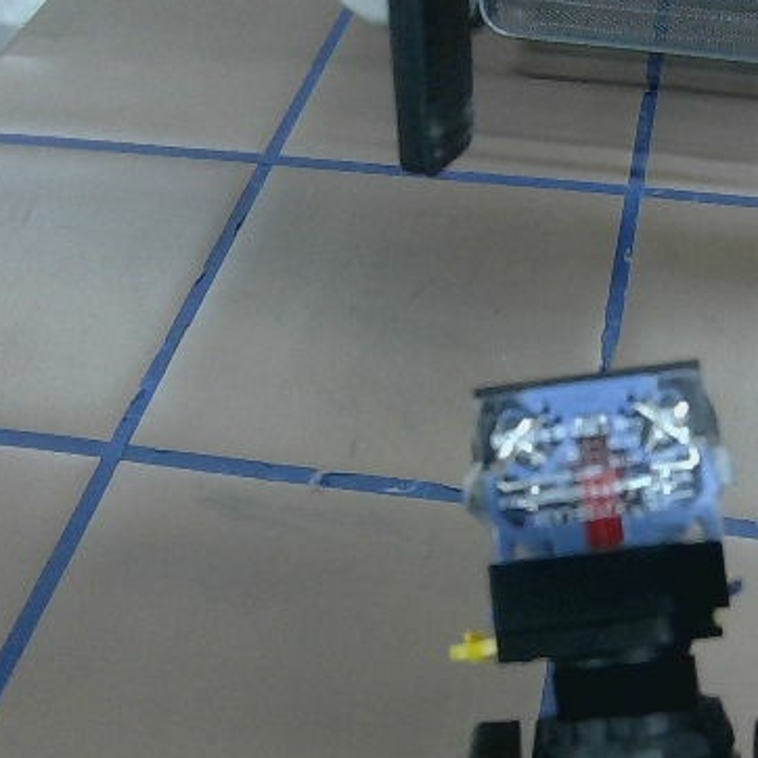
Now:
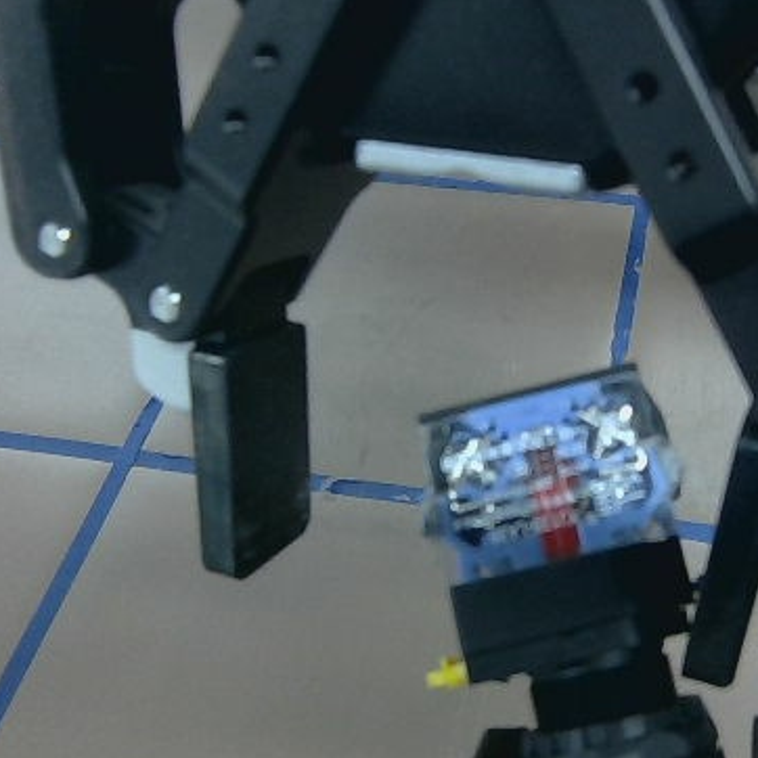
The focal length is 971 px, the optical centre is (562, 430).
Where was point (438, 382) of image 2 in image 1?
[428, 373]
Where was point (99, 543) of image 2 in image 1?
[86, 539]
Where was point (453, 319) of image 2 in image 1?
[442, 310]
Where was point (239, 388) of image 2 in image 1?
moved
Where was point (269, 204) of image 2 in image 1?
moved
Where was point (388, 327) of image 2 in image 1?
[377, 319]
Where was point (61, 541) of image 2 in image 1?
[48, 537]
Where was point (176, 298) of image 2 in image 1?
moved
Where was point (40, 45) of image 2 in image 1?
moved
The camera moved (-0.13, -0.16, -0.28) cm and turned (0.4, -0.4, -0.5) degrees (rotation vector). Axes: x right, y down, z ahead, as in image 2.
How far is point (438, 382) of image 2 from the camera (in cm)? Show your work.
Same point in image 1: (428, 373)
Lens distortion: small
Without the rotation = (428, 373) rotated by (-0.4, 0.4, 0.5) degrees = (435, 379)
Shift in x = 435 - 438 = -3 px, too small to triangulate
Depth ≈ 52.2 cm
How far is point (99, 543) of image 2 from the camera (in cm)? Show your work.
Same point in image 1: (86, 539)
Lens distortion: small
Without the rotation = (86, 539) rotated by (-0.4, 0.4, 0.5) degrees = (93, 541)
Shift in x = 93 - 99 = -6 px, too small to triangulate
Depth ≈ 46.2 cm
